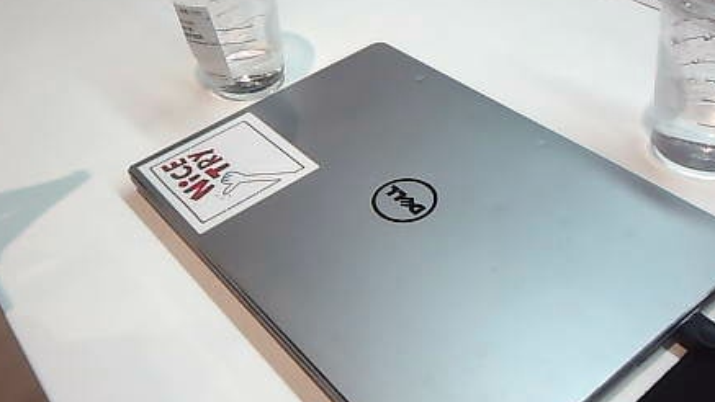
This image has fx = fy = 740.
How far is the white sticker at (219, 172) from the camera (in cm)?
50.9
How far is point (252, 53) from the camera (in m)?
0.57
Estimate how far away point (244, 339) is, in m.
0.41
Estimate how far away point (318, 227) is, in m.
0.45
